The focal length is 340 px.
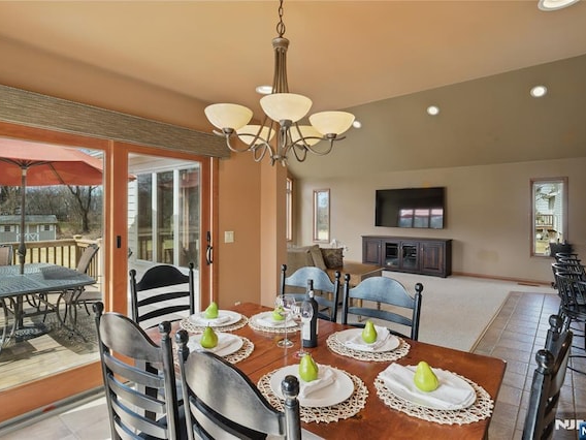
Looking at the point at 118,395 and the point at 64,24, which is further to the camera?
the point at 64,24

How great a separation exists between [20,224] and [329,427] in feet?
8.43

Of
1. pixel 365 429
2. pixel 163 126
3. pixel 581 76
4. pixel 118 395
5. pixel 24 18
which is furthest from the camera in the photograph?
pixel 581 76

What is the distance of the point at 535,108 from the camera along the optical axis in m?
5.73

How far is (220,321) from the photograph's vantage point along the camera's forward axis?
1999 millimetres

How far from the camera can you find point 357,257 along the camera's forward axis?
9.46 m

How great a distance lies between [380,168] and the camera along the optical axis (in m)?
8.70

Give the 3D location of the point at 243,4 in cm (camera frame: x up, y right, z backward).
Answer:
(119, -27, -191)

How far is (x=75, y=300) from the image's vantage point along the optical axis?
2.79 meters

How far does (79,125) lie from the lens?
8.26ft

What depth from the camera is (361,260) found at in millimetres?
9224

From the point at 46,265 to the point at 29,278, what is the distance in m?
0.14

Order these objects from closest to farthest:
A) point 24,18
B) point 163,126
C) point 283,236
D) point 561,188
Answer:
1. point 24,18
2. point 163,126
3. point 283,236
4. point 561,188

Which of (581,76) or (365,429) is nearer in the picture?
(365,429)

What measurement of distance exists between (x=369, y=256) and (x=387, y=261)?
1.60 ft

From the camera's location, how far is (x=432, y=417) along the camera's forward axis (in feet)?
3.59

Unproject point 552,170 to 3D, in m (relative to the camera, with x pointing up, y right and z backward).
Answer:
(0.96, 5.09, -6.84)

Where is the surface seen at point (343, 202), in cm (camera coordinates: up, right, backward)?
(48, 140, -968)

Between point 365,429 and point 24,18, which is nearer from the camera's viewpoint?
point 365,429

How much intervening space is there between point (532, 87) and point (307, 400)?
610cm

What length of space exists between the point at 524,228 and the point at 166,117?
23.8 feet

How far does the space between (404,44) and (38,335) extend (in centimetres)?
342

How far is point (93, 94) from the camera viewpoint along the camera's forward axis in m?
2.65
